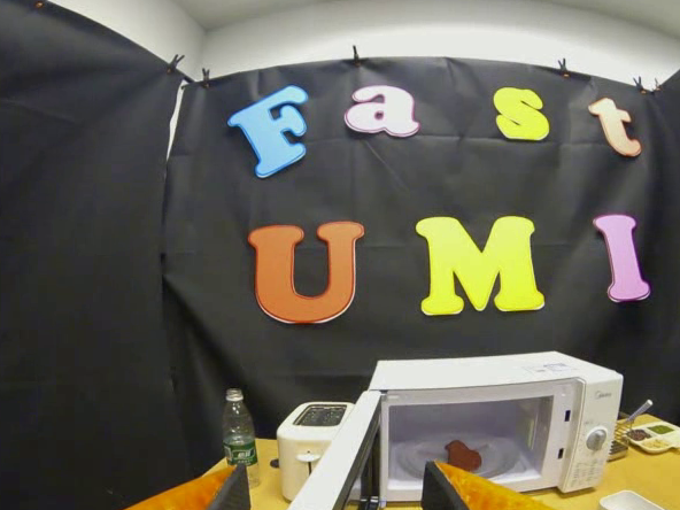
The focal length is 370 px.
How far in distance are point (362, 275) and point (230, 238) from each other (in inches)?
14.75

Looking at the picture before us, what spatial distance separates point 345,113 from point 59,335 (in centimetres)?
101.8

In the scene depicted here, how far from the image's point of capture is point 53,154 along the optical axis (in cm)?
64.3

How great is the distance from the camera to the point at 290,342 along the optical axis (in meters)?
0.90

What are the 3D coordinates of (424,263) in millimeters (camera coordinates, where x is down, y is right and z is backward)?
(22, 216, -925)

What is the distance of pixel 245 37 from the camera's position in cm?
120.4

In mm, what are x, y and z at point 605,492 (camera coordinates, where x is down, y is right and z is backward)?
(419, 447, -359)

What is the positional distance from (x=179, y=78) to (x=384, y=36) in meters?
0.74

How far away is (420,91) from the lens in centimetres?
105.0

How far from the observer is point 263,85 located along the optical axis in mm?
1101

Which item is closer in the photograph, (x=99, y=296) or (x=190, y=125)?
(x=99, y=296)

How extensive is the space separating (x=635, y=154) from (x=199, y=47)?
163.7 centimetres

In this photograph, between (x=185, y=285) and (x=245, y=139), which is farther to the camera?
(x=245, y=139)

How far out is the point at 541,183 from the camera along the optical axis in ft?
3.04

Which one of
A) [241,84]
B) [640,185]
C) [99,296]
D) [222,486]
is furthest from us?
[241,84]

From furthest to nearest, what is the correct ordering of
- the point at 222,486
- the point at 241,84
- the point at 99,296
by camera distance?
the point at 241,84
the point at 99,296
the point at 222,486

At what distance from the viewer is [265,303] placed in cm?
92.2

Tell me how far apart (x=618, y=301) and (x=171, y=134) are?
143.4 centimetres

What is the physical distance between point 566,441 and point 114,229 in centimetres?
105.9

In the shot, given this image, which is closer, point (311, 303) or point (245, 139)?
point (311, 303)

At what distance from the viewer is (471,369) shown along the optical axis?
0.55 meters

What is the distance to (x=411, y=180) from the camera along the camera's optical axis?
0.99 m

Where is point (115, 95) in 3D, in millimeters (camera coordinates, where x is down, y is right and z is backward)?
(-539, -622, -805)
